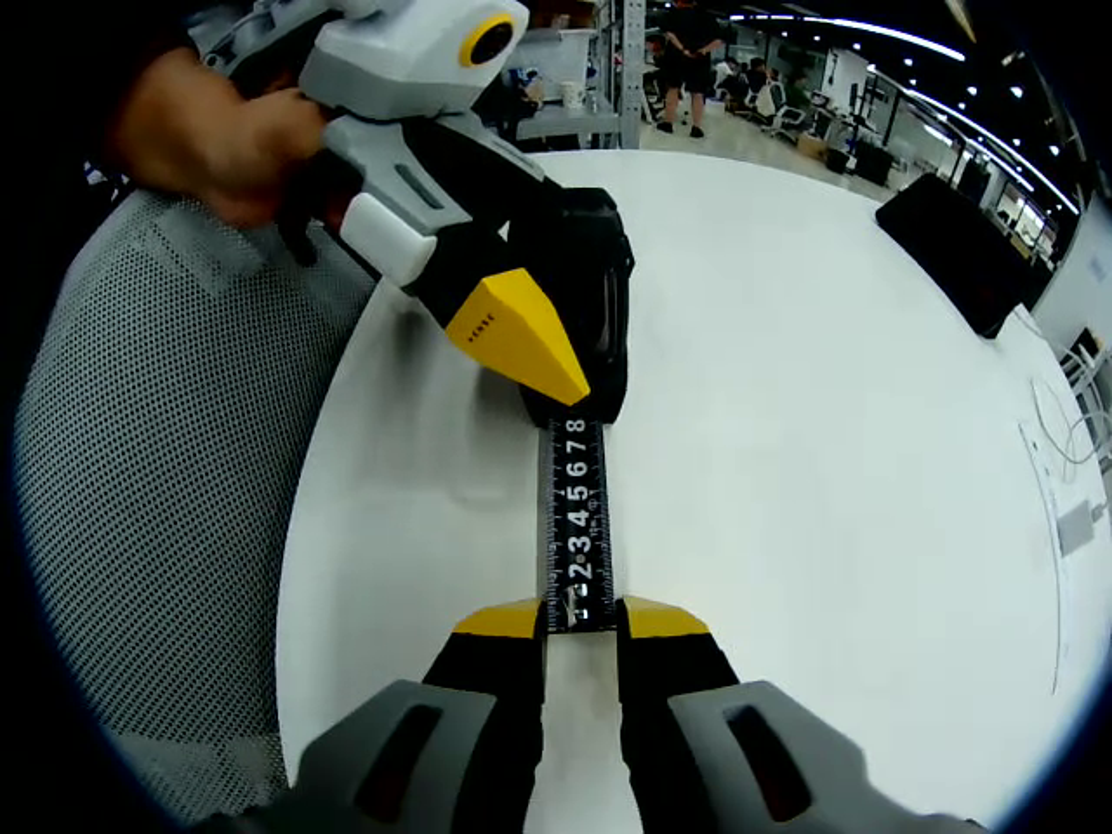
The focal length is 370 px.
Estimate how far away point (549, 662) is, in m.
0.115
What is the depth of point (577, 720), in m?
0.102
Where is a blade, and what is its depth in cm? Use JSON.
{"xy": [574, 504], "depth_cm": 13.3}
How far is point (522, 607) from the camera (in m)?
0.096
